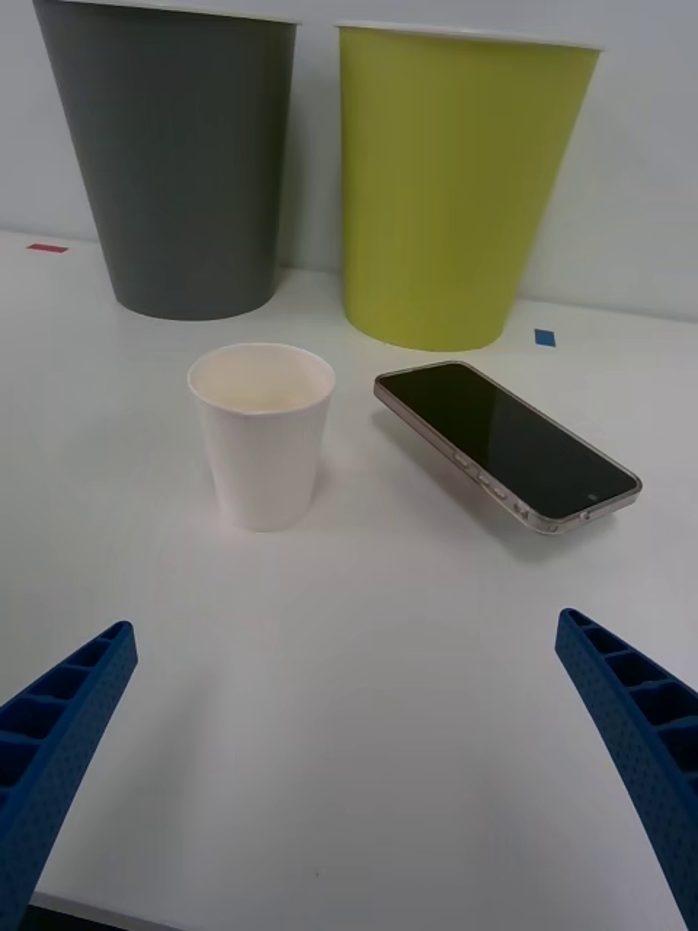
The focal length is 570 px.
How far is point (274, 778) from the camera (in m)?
0.21
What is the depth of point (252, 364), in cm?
30.7
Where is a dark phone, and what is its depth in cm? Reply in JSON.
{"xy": [506, 440], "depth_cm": 33.3}
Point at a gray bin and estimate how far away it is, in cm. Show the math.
Position in the image: (179, 160)
Edge pixels: (140, 313), (164, 10)
Span in pixels = √((164 - 140)² + (313 - 10)²) = 304 px
Physical span ≈ 23.1 cm
Distance from the camera = focal length · physical span / span in pixels = 570 · 23.1 / 304 = 43.3 cm
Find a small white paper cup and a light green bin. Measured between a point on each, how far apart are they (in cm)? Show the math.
Small white paper cup: at (263, 434), depth ≈ 26.1 cm
Light green bin: at (450, 182), depth ≈ 42.1 cm
Offset in the image plane ≈ 22.7 cm
Depth offset = 42.1 - 26.1 = 16.0 cm
Total distance = √(offset in the image plane² + depth offset²) = √(22.7² + 16.0²) = 27.8 cm
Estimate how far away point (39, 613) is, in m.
0.26
